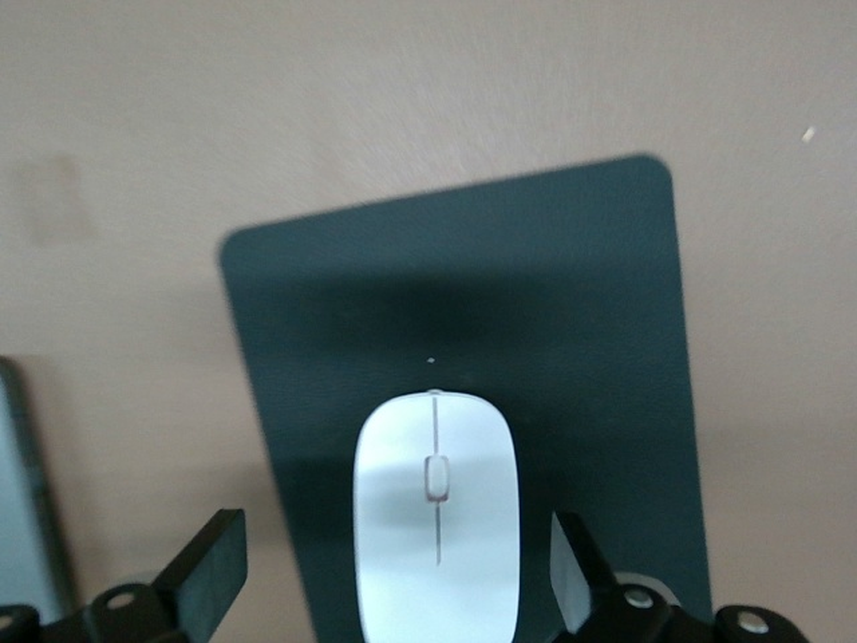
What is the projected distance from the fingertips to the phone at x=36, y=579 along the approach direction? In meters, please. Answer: 0.027 meters
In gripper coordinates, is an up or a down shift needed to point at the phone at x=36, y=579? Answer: down
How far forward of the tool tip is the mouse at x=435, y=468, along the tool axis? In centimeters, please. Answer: 1.8 centimeters
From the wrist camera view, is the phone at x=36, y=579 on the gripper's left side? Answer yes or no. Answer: yes
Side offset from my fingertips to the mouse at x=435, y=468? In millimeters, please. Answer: 11 millimeters to the right
